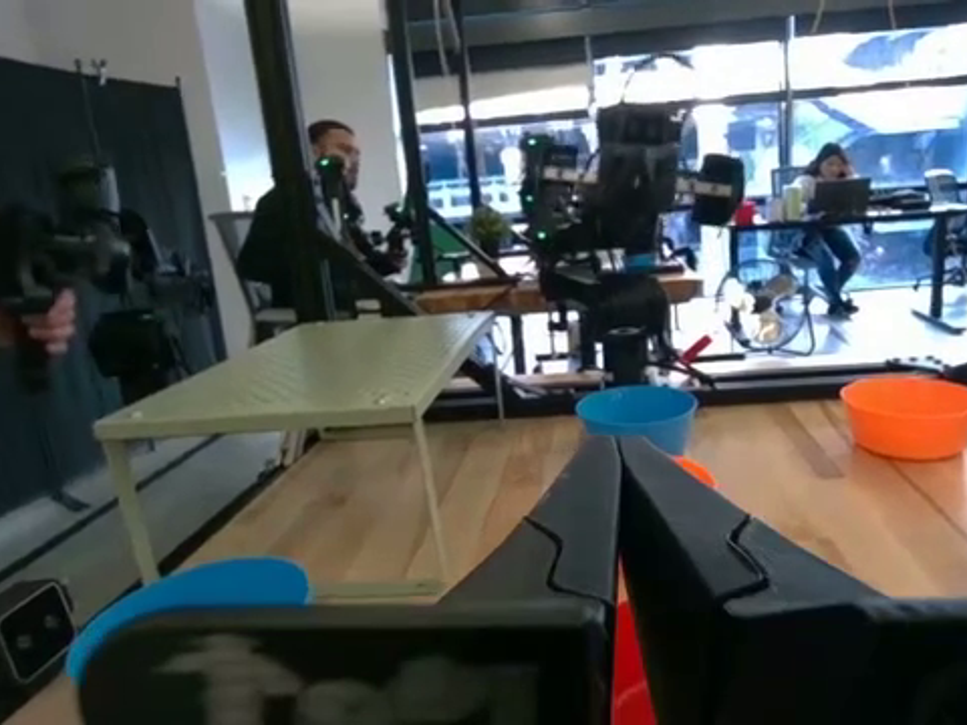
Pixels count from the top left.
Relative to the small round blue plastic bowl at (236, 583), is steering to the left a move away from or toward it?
toward
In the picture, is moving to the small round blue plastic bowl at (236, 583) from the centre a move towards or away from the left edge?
towards
